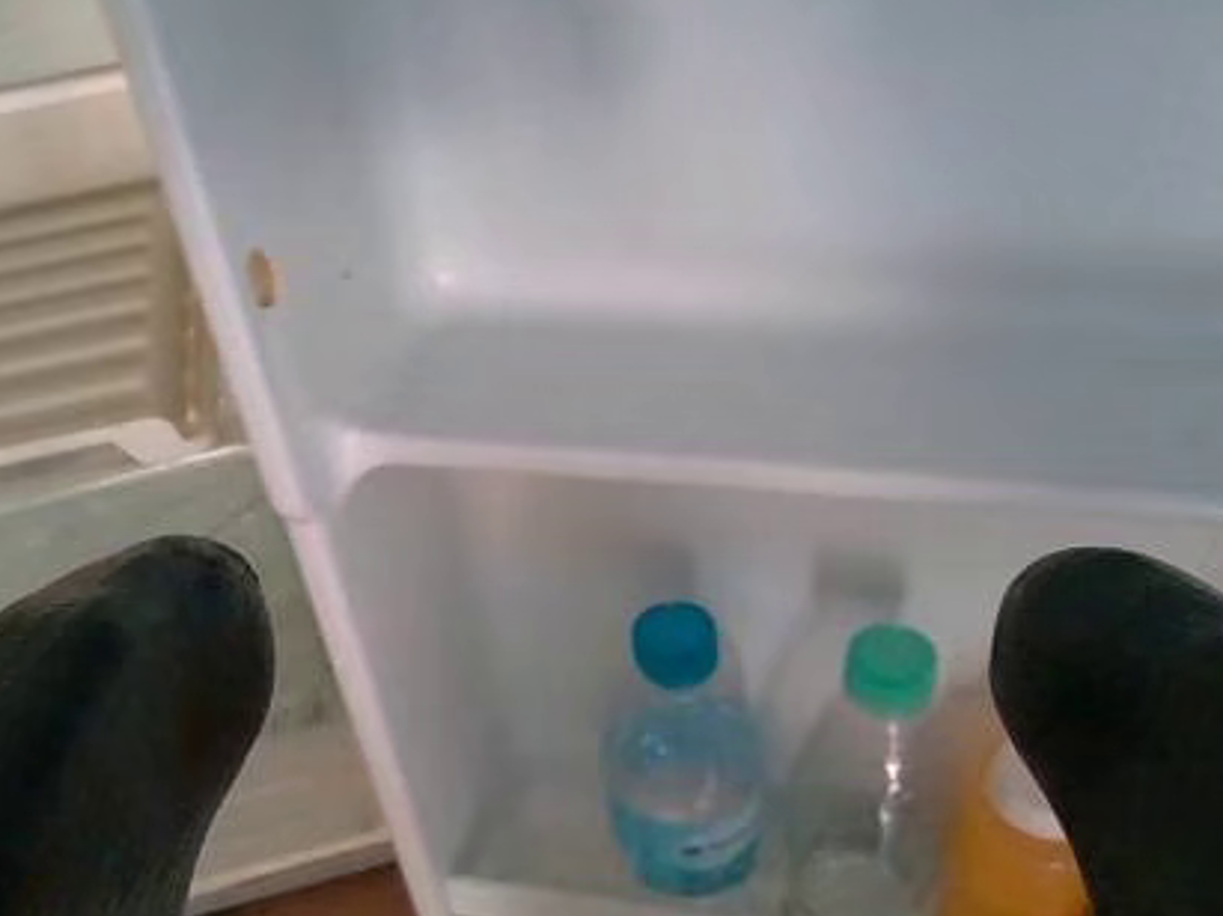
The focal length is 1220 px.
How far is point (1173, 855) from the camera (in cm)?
7.8
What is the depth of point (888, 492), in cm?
29.0
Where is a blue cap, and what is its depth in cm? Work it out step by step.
Location: (673, 637)
Edge pixels: (632, 645), (718, 645)
Apparent span = 718 - 632 = 86 px
Actual span ≈ 3.0 cm
Distance from the camera = focal length · actual span / apparent span = 1220 · 3.0 / 86 = 42.6 cm
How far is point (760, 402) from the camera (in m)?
0.311
